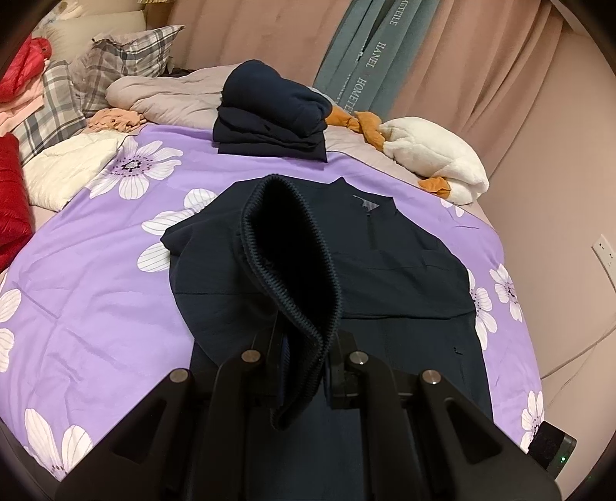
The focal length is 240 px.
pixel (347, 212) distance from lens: 51.6cm
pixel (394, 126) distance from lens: 70.5cm
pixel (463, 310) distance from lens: 42.4cm
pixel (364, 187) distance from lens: 63.3cm
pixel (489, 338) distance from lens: 43.1cm
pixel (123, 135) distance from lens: 39.8cm
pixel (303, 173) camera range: 57.9cm
